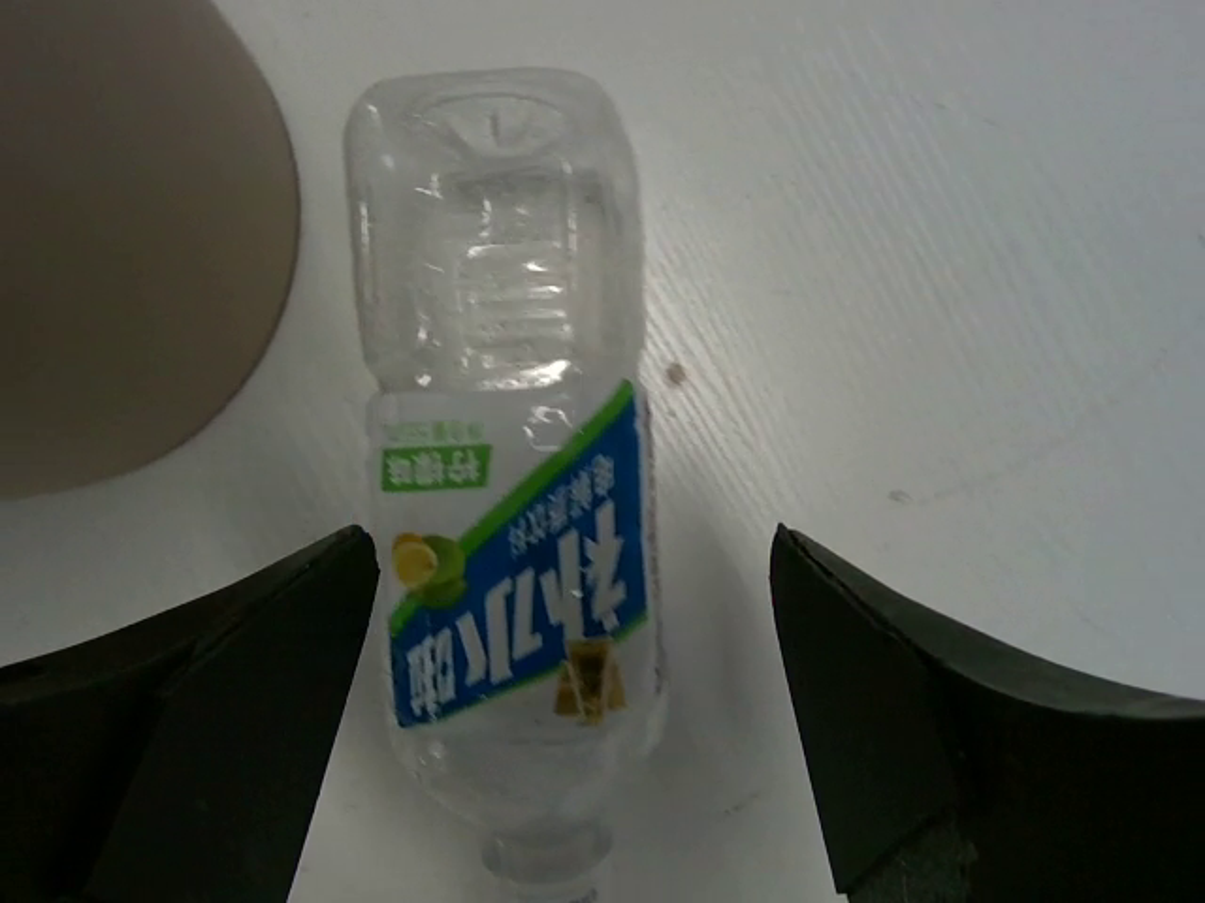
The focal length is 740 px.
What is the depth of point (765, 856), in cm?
21.8
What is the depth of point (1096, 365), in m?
0.212
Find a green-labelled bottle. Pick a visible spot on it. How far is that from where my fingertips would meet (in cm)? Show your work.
Where the fingertips would meet: pixel (571, 545), depth ≈ 14.9 cm
Green-labelled bottle: pixel (505, 471), depth ≈ 14.6 cm
Forward = object depth − fingertip depth = 14.6 − 14.9 = -0.3 cm
Right of the fingertips ≈ -1.3 cm
Down from the fingertips ≈ -1.5 cm
Distance = √(forward² + right² + down²) = √((-0.3)² + (-1.3)² + (-1.5)²) = 2.0 cm
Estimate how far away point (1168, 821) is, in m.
0.049
